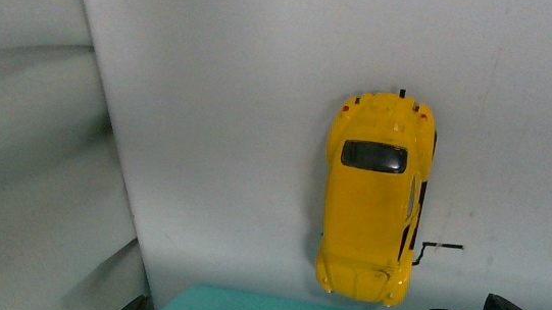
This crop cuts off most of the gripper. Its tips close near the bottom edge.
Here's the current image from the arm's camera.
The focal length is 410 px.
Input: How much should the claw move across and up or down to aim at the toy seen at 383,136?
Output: right by 3.6 cm, then up by 1.3 cm
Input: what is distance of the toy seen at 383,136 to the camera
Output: 16.8 cm
